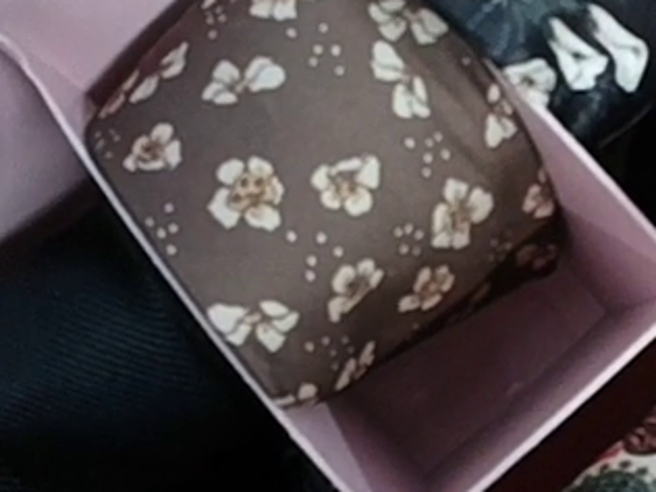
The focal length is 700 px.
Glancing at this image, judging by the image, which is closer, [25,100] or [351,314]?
[351,314]

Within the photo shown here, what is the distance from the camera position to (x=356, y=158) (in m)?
0.101

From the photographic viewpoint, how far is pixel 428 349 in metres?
0.153

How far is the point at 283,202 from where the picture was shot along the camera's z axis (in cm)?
9.8

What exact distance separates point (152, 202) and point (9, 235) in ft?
0.243

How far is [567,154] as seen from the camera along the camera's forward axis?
10.3 centimetres

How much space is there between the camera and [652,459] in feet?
0.252

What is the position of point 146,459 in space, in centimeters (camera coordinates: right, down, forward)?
(-3.2, 3.6, 11.4)

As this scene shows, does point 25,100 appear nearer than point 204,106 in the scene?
No

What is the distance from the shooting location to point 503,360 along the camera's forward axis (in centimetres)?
14.9

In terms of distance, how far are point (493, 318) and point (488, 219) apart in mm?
42

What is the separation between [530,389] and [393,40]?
0.076 meters

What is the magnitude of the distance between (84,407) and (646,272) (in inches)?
3.83

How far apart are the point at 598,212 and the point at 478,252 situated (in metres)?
0.022

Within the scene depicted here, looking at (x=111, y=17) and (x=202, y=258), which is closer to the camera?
(x=202, y=258)

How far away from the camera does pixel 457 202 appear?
11.0cm

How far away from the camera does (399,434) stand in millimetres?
151

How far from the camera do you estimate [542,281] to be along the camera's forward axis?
14.8 centimetres

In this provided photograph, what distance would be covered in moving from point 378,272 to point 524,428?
34mm

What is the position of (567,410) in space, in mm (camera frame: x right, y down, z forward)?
(34, 24, 94)

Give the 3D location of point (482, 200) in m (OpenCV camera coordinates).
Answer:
(0.025, -0.008, 0.112)
